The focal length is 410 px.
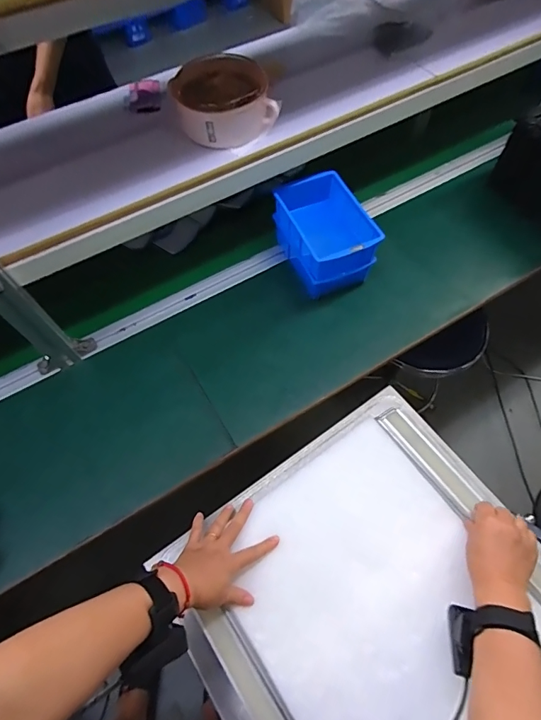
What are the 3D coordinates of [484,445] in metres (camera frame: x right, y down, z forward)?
(0.708, 0.284, 1.339)

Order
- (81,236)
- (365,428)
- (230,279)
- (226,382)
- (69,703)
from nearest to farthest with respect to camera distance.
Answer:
1. (69,703)
2. (81,236)
3. (365,428)
4. (226,382)
5. (230,279)

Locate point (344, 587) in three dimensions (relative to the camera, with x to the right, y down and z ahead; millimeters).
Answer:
(102, 314, 559)

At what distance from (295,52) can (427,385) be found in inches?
37.59

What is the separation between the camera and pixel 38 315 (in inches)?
24.95

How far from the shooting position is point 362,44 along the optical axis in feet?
2.471

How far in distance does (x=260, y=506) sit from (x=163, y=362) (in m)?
0.308

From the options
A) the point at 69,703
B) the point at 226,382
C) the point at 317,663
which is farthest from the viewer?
the point at 226,382

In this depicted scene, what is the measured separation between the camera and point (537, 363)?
1.482 metres

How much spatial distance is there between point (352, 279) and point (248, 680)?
2.081ft

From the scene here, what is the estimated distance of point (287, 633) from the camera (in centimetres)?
53.6

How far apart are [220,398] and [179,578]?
303mm

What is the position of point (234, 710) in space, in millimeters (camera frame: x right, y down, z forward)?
(-46, 446, 515)

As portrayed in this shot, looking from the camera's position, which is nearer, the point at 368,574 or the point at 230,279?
the point at 368,574

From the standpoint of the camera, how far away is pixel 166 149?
719 millimetres

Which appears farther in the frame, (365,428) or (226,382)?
(226,382)

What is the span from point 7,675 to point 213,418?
0.424 metres

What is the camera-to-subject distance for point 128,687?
3.386 ft

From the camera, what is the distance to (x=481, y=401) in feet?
4.638

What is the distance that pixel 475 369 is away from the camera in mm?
1421

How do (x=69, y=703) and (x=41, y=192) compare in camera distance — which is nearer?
(x=69, y=703)

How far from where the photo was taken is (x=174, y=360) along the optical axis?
737mm

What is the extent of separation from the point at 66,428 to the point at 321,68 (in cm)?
77.6
